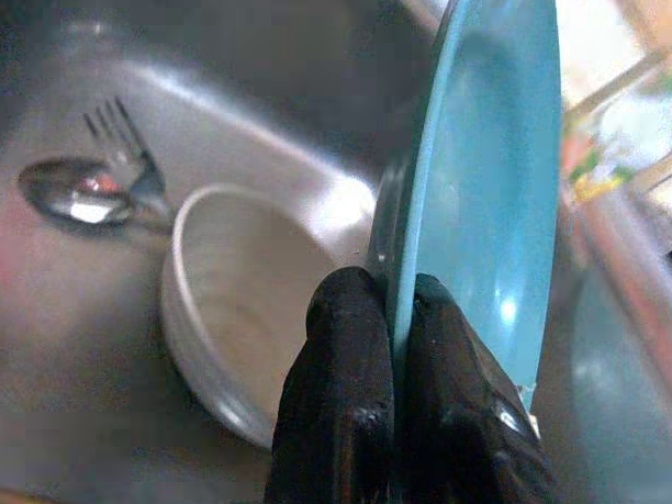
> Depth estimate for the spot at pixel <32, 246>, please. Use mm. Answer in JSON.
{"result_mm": 200}
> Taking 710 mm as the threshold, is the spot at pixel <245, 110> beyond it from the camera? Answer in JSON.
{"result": false}
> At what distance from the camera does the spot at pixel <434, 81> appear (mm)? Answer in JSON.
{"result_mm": 80}
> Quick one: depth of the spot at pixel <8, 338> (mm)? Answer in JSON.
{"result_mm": 179}
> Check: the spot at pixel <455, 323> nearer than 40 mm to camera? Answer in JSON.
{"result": false}
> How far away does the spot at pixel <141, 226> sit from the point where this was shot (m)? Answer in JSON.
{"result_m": 0.237}
